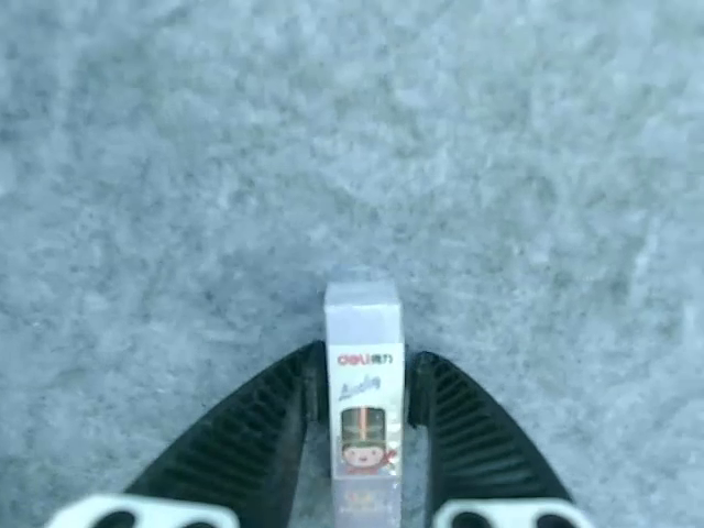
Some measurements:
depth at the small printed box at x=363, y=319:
3.7 inches
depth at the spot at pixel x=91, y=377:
4.7 inches
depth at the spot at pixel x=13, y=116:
4.0 inches
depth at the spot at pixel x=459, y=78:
3.7 inches
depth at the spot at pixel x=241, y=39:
3.7 inches
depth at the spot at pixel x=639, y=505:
4.9 inches
